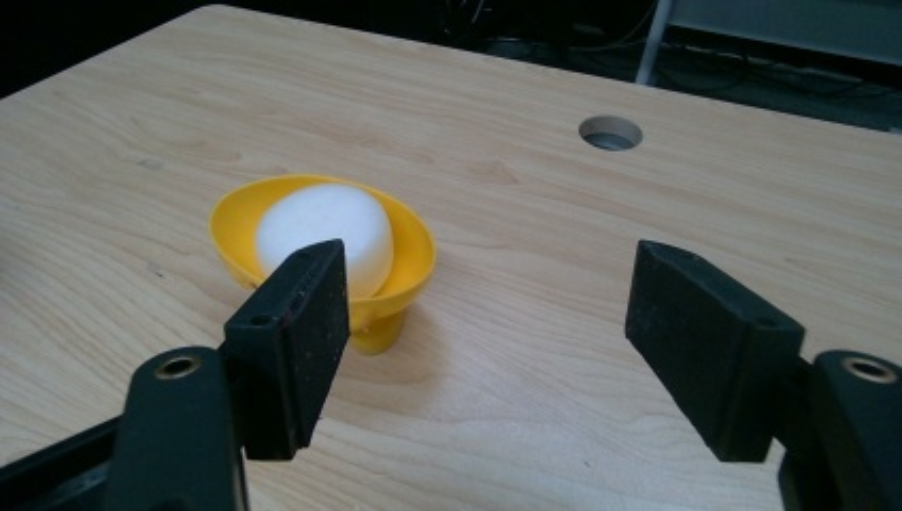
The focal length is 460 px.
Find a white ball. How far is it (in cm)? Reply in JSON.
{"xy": [330, 211], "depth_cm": 22.0}
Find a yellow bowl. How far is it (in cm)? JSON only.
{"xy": [377, 314], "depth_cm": 21.0}
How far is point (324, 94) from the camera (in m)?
0.430
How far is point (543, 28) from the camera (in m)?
1.794
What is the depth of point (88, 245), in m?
0.310
